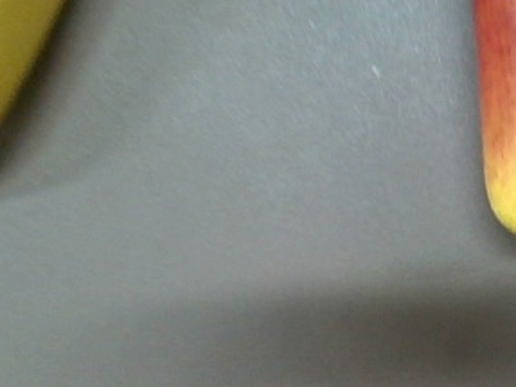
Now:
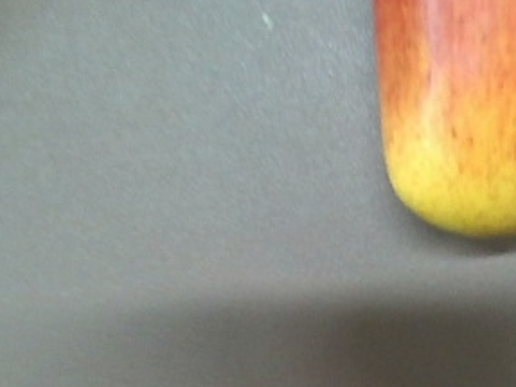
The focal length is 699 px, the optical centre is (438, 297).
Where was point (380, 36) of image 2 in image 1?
[484, 93]
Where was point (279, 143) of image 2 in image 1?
[387, 171]
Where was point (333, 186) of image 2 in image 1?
[431, 205]
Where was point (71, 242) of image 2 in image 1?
[216, 256]
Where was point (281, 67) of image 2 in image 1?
[388, 108]
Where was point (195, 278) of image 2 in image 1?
[318, 283]
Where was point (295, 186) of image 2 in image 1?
[400, 206]
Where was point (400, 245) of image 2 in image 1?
[487, 252]
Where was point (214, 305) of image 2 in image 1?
[334, 305]
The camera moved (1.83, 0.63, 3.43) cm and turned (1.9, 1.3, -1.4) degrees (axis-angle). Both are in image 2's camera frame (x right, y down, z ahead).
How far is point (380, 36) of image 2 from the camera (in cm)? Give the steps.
Match in image 1: (484, 93)
Lens distortion: small
Corrected for the turn = (484, 93) rotated by (-1.9, -1.3, 1.4) degrees = (472, 119)
Parallax in x = 472 - 380 = 92 px
Pixels from centre = 472 - 438 = 34 px
Depth = (focal length · move right - pixels from centre · move ahead) / parallax = (699 · 1.83 - 34 · 3.43) / 92 = (1279.17 - 116.62) / 92 = 1162.55 / 92 = 12.6 cm
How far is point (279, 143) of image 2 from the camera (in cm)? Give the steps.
Match in image 1: (387, 171)
Lens distortion: small
Corrected for the turn = (387, 171) rotated by (-1.9, -1.3, 1.4) degrees = (374, 193)
Parallax in x = 374 - 279 = 95 px
Pixels from centre = 374 - 438 = -64 px
Depth = (focal length · move right - pixels from centre · move ahead) / parallax = (699 · 1.83 - (-64) · 3.43) / 95 = (1279.17 - (-219.52)) / 95 = 1498.69 / 95 = 15.8 cm
